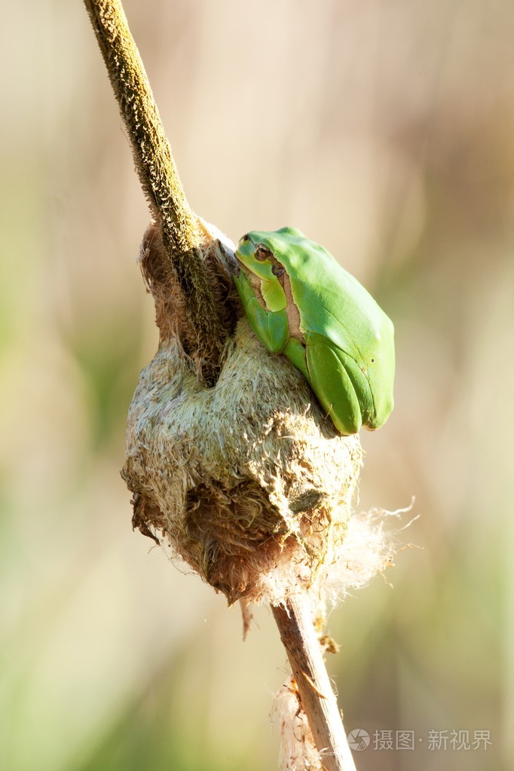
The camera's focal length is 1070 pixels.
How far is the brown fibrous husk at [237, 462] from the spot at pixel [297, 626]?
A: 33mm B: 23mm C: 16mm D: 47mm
D
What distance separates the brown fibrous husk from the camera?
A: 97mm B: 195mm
B
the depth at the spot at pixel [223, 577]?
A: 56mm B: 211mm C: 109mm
B
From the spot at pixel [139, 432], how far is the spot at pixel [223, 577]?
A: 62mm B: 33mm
B
